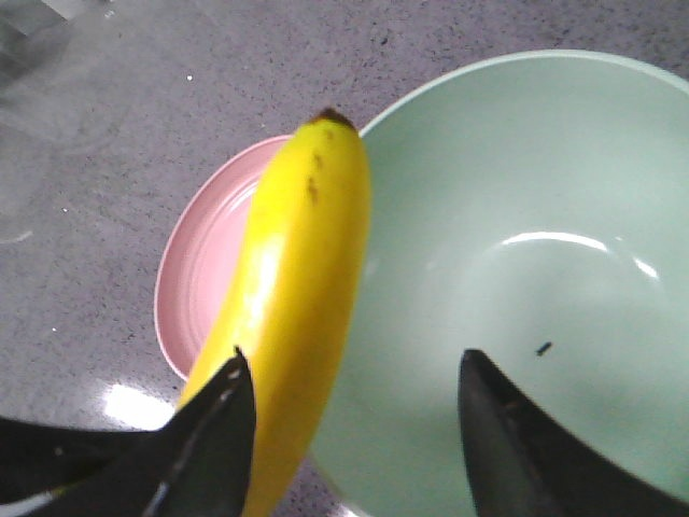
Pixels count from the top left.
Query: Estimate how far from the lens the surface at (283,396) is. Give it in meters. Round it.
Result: 0.15 meters
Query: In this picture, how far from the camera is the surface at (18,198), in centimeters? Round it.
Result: 74 centimeters
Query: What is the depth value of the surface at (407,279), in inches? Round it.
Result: 12 inches
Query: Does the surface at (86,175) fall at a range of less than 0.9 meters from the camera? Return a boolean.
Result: True
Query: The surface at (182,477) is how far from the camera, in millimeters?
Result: 73 millimeters
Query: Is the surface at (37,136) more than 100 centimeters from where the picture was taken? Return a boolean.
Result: False
